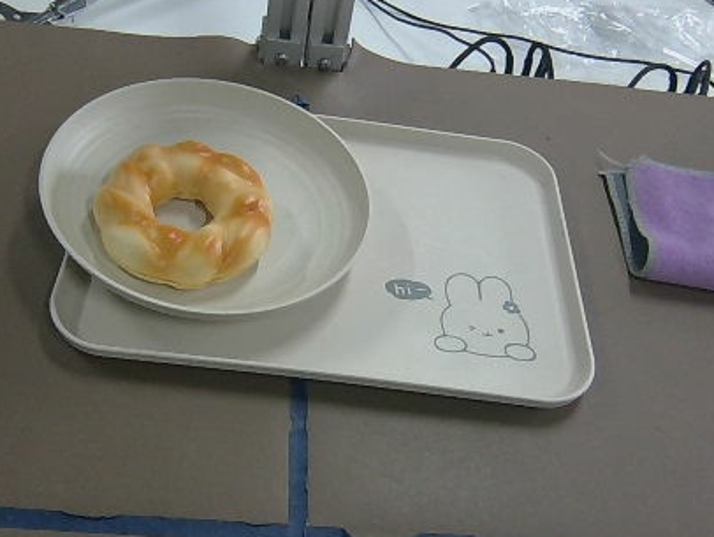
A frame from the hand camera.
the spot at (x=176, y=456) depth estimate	402 mm
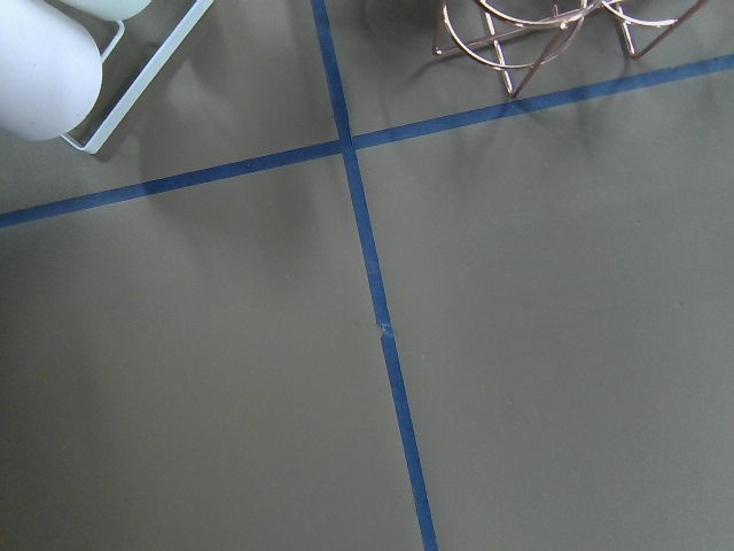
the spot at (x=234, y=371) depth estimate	388 mm
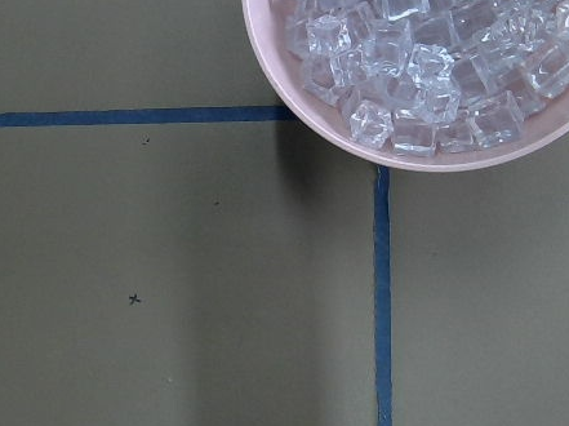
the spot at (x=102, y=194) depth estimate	419 mm
